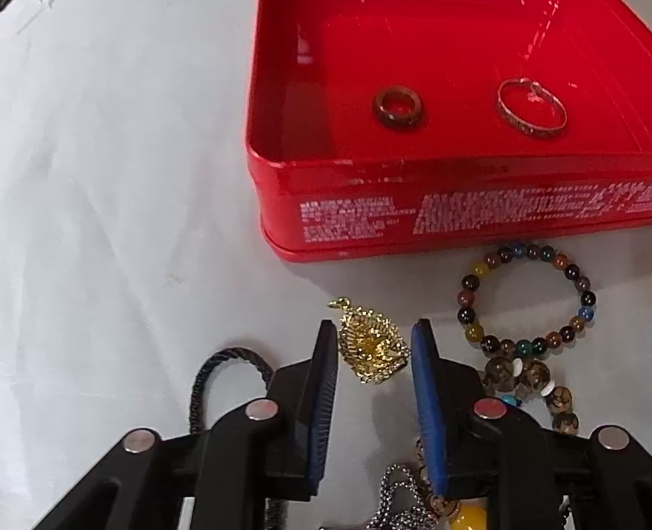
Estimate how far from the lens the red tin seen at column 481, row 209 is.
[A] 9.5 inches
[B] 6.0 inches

[B]

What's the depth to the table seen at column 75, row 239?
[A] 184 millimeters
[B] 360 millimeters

[A]

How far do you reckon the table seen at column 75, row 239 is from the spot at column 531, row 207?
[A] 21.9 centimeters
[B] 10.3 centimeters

[A]

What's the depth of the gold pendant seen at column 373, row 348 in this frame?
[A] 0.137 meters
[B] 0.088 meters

[A]

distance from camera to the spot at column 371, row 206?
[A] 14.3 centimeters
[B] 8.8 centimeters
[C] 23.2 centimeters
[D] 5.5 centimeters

[A]

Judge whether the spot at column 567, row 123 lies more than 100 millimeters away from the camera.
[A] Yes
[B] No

[A]

